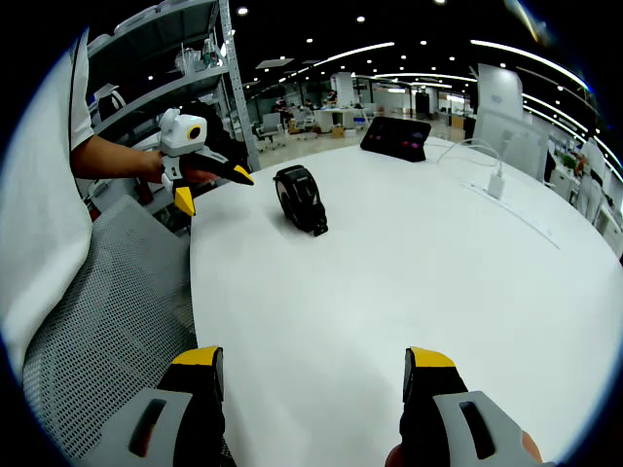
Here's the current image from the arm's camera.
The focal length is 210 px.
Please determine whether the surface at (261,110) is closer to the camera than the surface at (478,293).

No.

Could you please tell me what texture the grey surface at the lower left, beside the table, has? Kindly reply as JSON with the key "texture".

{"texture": "mesh"}

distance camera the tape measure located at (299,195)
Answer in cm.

About 27.5 cm.

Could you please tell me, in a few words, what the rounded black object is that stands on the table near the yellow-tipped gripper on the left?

A tape measure

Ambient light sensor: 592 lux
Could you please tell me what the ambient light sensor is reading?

The ambient light sensor reads 592 lux.

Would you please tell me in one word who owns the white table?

Unknown

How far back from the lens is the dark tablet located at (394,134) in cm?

About 54.7 cm.

